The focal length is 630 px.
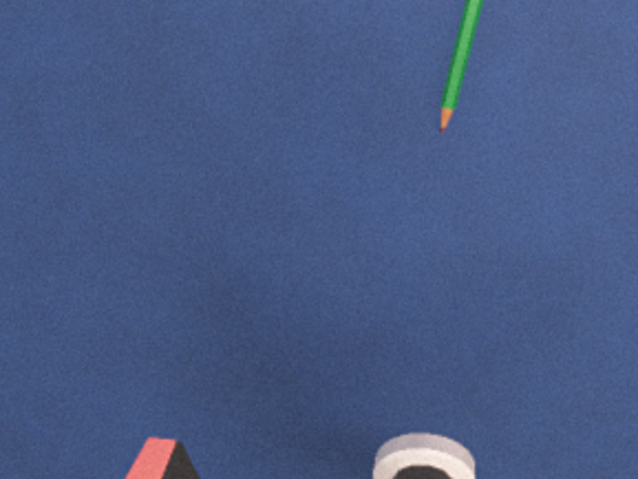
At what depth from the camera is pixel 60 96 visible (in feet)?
1.35

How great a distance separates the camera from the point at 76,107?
16.33 inches

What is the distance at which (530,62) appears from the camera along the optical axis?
33.2 centimetres

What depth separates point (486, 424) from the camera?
0.49 meters

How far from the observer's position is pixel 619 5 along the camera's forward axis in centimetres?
30.2

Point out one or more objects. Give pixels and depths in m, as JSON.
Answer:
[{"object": "pencil", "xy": [464, 43], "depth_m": 0.328}]

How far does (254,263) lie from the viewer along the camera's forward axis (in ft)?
1.48
